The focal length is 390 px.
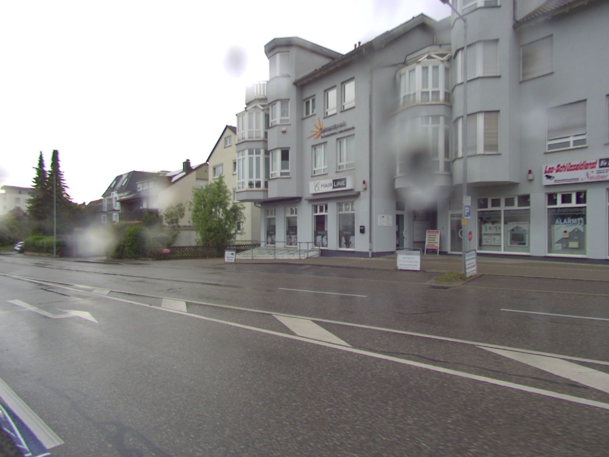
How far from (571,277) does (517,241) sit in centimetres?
554

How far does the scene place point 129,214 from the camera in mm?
53048

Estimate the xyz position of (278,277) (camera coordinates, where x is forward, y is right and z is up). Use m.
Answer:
(15.09, -0.98, -1.82)

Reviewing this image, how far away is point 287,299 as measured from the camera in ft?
79.1

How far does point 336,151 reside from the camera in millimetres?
20357

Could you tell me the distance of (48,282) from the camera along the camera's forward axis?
15206 millimetres

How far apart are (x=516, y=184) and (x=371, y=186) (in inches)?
240

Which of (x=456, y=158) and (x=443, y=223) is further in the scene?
(x=443, y=223)

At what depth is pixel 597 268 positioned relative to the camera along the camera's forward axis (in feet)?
41.3

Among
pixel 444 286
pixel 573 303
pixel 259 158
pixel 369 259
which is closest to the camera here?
pixel 444 286

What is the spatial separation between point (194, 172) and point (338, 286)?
134 feet

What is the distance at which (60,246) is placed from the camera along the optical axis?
40.5 meters

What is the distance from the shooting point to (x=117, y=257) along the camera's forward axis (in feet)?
99.8

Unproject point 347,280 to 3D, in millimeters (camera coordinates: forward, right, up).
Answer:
(13035, 1465, -1706)

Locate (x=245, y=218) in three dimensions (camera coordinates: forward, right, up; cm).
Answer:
(3557, -533, 91)

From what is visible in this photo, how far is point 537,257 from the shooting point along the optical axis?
1520 cm

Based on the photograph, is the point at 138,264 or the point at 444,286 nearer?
the point at 444,286

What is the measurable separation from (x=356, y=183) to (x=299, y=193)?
4.51 meters

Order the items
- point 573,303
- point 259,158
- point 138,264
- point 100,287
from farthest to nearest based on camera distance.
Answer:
1. point 138,264
2. point 259,158
3. point 573,303
4. point 100,287

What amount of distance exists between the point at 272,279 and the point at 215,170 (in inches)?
1158

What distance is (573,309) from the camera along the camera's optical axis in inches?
561

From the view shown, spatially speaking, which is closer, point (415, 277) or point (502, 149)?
point (415, 277)

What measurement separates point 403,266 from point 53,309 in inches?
419
